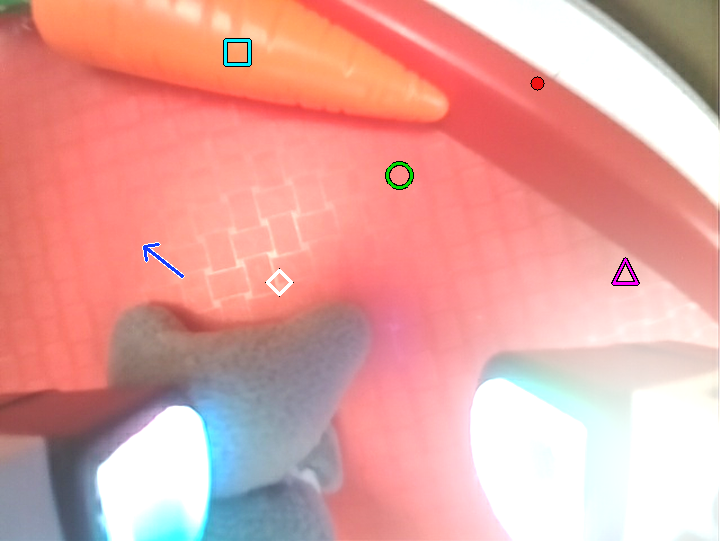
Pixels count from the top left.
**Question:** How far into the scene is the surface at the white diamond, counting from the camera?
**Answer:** about 3.6 inches

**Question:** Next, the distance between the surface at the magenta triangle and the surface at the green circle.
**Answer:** about 2.6 inches

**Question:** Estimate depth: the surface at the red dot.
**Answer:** about 2.9 inches

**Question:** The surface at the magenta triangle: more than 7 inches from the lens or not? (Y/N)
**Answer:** N

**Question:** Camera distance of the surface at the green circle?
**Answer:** about 3.6 inches

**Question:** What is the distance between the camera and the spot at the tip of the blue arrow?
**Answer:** about 3.6 inches

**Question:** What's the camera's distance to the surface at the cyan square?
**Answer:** about 2.9 inches

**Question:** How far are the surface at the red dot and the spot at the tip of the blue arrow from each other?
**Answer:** about 3.8 inches

